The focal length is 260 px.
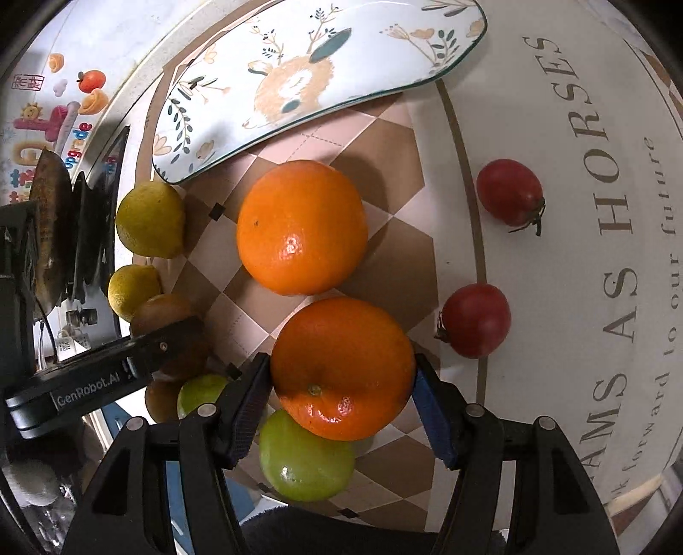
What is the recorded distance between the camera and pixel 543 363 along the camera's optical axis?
98 millimetres

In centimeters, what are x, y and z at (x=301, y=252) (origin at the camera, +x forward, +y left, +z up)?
(9.2, 1.4, 1.3)

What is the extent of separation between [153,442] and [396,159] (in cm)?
15.4

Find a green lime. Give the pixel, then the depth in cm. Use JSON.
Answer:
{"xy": [305, 457], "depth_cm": 10.8}

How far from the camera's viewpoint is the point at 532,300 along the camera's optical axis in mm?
99

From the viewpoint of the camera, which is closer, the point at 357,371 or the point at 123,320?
the point at 357,371

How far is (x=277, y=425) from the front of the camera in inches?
4.86

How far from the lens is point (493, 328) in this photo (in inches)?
3.51

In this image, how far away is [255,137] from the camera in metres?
0.138

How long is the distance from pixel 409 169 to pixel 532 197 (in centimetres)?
6.1

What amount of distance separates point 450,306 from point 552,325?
0.188ft

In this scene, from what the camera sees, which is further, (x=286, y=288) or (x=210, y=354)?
(x=210, y=354)

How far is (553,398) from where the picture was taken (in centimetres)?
9.5

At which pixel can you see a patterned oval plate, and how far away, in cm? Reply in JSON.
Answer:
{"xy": [320, 81], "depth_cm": 12.4}

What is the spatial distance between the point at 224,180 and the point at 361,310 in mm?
142

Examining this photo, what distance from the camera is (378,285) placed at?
0.423 ft

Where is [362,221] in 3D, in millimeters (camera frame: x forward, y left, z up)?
(102, -9, 27)

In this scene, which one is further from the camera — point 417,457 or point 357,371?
point 417,457

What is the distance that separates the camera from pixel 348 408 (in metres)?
0.087
